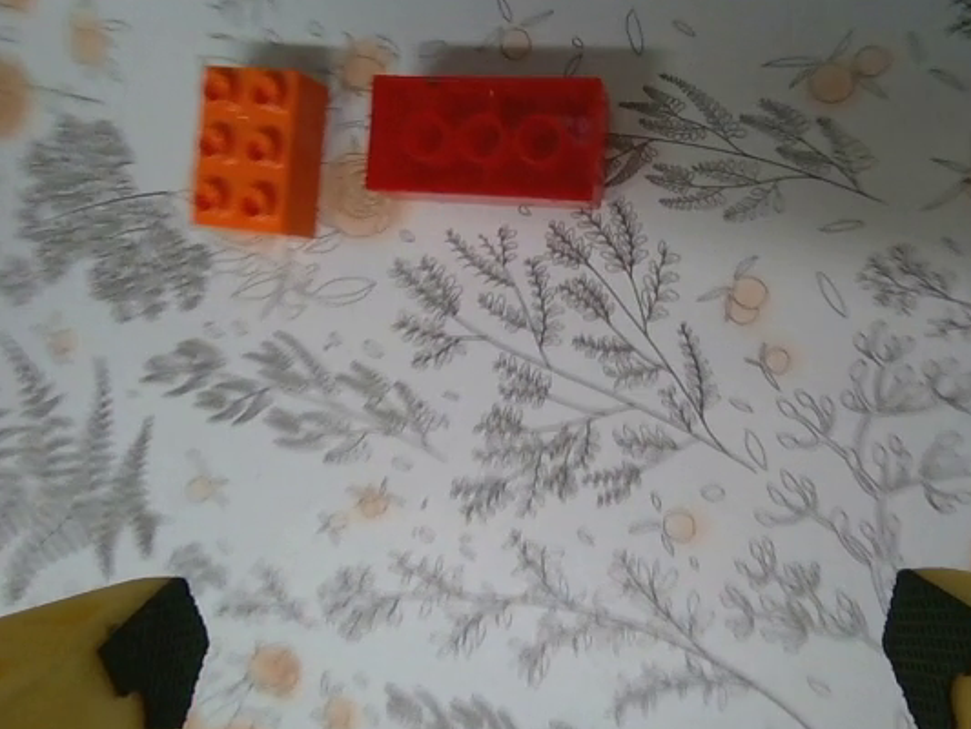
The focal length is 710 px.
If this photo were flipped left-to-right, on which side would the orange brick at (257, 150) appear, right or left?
right

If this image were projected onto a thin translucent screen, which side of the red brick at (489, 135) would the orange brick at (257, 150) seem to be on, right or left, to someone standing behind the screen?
right

